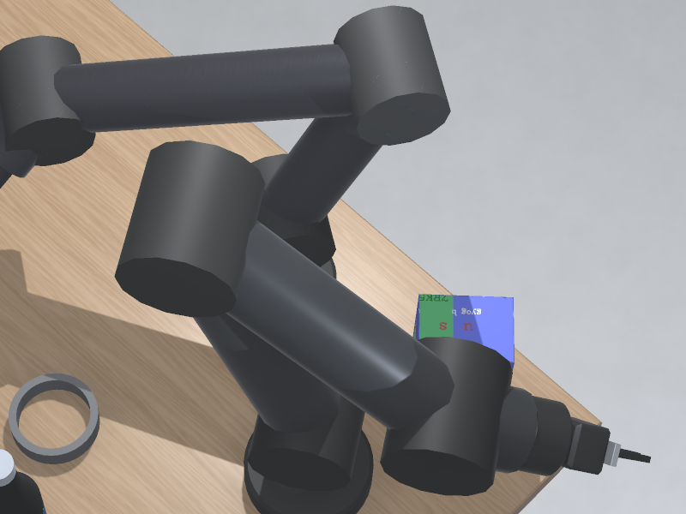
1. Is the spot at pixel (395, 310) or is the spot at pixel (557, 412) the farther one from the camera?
spot at pixel (395, 310)
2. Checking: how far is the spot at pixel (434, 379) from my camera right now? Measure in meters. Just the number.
1.74
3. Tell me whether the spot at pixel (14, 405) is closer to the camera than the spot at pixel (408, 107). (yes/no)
No.
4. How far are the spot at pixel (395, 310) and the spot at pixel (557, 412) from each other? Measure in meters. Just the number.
0.39
